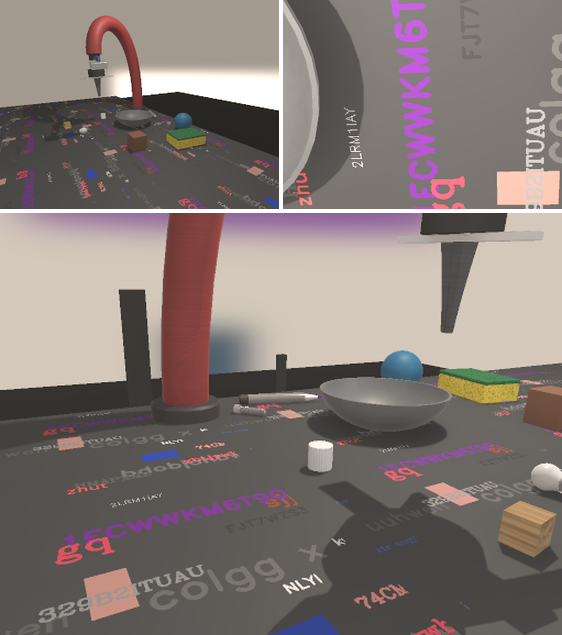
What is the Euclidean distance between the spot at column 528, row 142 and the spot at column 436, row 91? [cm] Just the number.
6.3
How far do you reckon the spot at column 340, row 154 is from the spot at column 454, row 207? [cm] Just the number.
7.9
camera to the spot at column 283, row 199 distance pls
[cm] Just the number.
29.5
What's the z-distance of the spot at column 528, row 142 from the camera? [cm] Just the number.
25.9
